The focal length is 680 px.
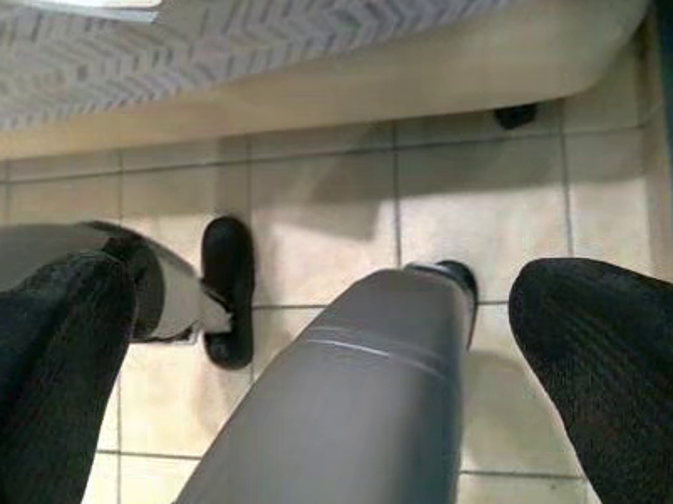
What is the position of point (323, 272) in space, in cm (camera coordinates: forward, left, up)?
(73.7, 1.5, -2.2)

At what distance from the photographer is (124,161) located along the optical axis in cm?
79.5

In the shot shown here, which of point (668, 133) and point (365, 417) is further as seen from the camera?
point (668, 133)

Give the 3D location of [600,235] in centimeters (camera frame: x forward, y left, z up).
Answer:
(67.9, -25.4, 1.6)

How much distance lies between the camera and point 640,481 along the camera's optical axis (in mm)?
77

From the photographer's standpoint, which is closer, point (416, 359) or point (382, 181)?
point (416, 359)

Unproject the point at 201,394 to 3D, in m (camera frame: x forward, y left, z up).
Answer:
(0.768, 0.154, -0.162)

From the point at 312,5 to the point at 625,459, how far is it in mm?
397

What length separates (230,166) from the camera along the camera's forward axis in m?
0.76

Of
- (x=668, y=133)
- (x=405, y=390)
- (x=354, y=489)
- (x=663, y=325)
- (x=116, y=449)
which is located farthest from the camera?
(x=116, y=449)

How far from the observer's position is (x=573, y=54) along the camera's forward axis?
0.54m

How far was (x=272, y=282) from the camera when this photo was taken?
0.75 meters

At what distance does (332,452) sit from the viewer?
0.19 m

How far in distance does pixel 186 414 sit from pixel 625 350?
2.440 feet

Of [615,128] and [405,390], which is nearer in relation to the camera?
[405,390]

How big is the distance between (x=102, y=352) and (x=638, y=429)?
66 millimetres

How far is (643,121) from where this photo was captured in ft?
2.22

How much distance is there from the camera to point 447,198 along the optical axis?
0.71 meters

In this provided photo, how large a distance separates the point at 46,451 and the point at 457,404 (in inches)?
7.62

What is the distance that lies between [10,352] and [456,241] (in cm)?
65.8

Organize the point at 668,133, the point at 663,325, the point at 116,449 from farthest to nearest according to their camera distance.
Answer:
the point at 116,449, the point at 668,133, the point at 663,325

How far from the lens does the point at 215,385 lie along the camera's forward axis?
764 mm

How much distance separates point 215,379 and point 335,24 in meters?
0.45
